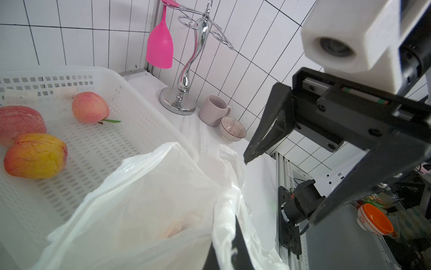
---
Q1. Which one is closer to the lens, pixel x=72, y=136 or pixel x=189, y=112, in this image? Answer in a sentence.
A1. Pixel x=72, y=136 is nearer.

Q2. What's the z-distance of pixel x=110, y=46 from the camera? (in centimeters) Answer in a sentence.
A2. I'd estimate 49.9 centimetres.

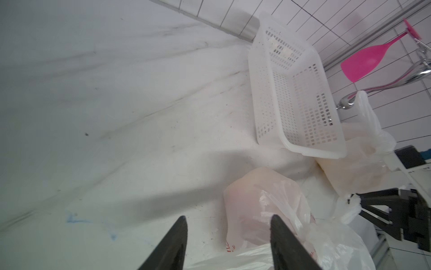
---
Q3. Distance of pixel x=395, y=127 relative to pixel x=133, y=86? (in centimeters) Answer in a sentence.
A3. It comes to 85.0 centimetres.

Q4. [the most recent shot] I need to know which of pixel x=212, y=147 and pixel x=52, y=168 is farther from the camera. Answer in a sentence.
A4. Pixel x=212, y=147 is further.

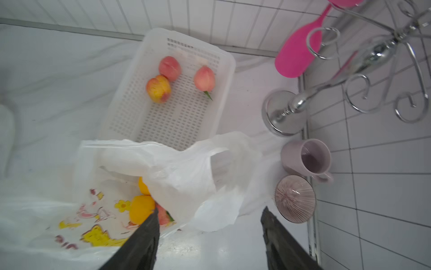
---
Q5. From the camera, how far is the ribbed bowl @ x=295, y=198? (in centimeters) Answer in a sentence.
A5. The ribbed bowl @ x=295, y=198 sits about 42.4 centimetres away.

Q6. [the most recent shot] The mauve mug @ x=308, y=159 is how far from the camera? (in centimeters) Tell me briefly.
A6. 43.6 centimetres from the camera.

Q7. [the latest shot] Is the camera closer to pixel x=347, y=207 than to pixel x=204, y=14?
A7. Yes.

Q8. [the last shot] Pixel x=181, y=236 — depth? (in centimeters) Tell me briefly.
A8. Estimated at 41.3 centimetres.

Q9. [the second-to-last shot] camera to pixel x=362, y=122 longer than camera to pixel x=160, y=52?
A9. Yes.

